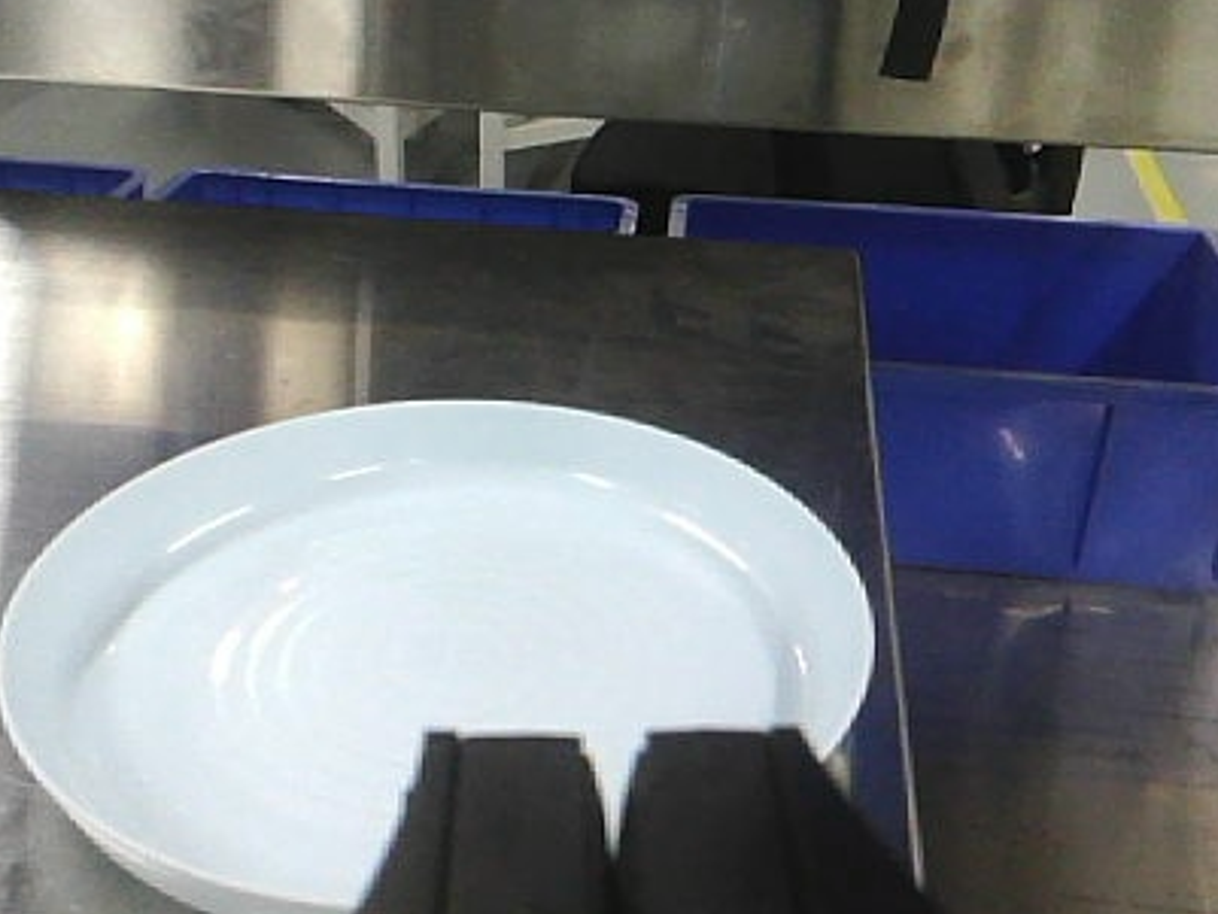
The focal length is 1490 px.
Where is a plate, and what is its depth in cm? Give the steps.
Location: (235, 645)
Opposite edges: (38, 778), (792, 496)
Size in the image = sqrt((792 - 38)^2 + (778 - 496)^2) = 805 px
Physical size ≈ 17.8 cm
Depth = focal length * physical size / size in the image = 1490 * 17.8 / 805 = 32.9 cm
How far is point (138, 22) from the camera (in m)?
0.563
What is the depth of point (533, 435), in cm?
40.2
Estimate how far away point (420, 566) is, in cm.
36.9
